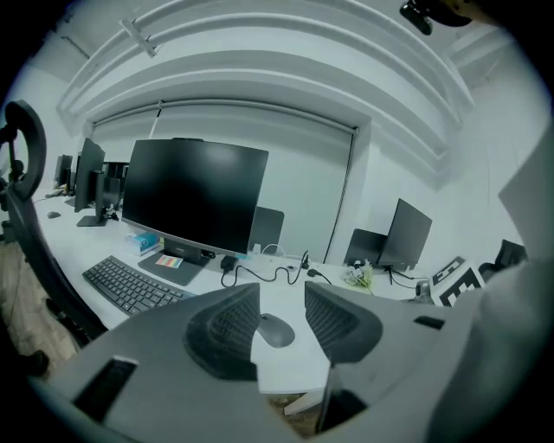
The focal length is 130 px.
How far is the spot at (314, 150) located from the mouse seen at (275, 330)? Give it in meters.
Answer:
Estimated: 1.021 m.
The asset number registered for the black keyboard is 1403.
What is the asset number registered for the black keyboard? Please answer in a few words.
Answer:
Asset number 1403
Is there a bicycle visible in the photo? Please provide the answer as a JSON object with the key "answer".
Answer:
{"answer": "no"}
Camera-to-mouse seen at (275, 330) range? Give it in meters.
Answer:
Estimated at 0.242 m.
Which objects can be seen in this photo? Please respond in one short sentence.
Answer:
The photo shows monitors, a keyboard, computer mice, black cables and a white desk.
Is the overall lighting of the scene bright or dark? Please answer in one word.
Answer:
Bright
